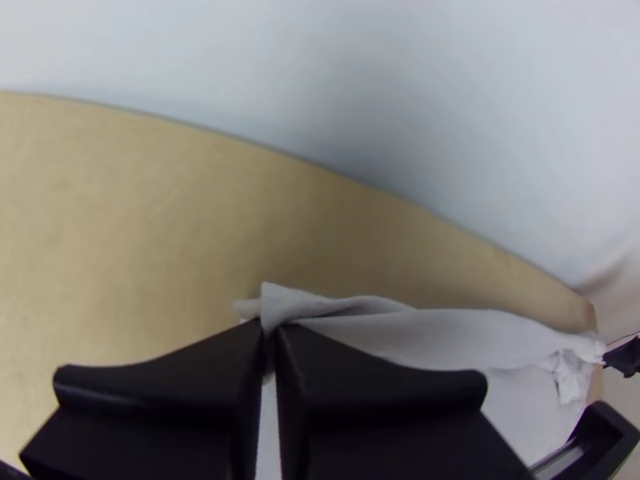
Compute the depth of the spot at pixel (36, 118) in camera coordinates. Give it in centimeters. approximately 13.8 cm
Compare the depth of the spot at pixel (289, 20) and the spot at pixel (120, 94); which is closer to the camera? the spot at pixel (289, 20)
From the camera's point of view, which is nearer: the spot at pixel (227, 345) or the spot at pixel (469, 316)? the spot at pixel (227, 345)
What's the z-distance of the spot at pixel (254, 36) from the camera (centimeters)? approximately 16.0 cm
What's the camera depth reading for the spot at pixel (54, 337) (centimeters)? approximately 10.2 cm
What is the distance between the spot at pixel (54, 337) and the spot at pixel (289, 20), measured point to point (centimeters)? approximately 22.1 cm
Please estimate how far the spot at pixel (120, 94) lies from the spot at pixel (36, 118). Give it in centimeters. approximately 7.0 cm
